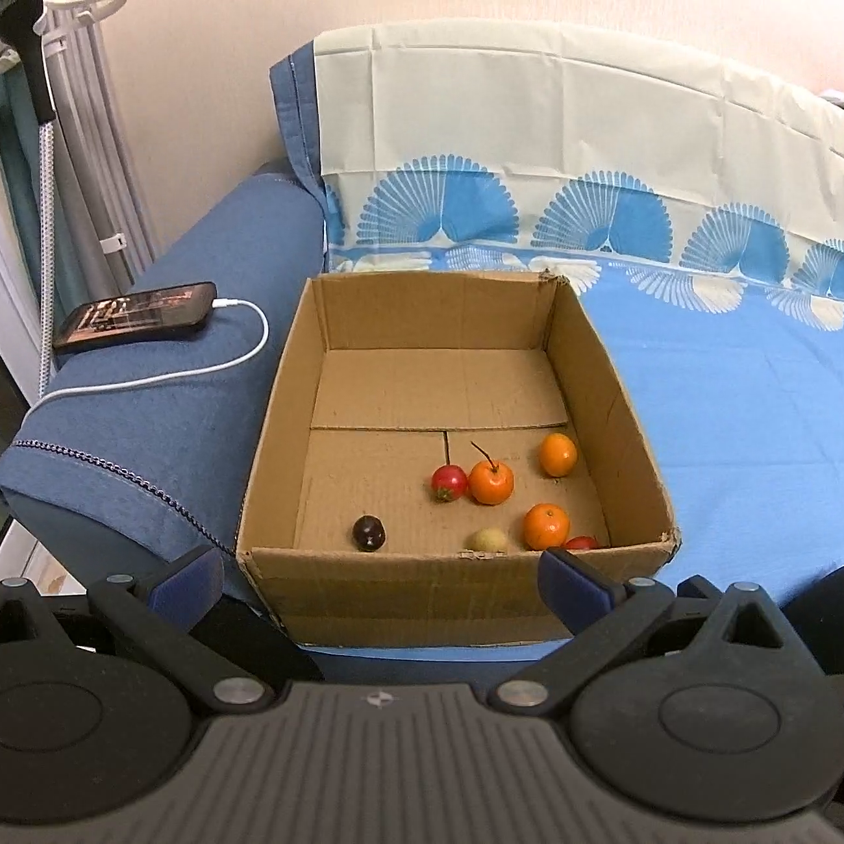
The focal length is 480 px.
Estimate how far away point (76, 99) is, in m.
0.63
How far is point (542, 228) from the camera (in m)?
0.74
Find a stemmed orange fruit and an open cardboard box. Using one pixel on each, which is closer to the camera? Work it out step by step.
Stemmed orange fruit: pixel (490, 483), depth ~ 39.9 cm
Open cardboard box: pixel (454, 585), depth ~ 28.5 cm
Depths: 28.5 < 39.9
Answer: open cardboard box
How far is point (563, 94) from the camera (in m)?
0.60
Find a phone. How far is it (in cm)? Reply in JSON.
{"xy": [137, 316], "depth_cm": 39.7}
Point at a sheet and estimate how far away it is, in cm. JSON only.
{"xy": [754, 403], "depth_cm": 50.7}
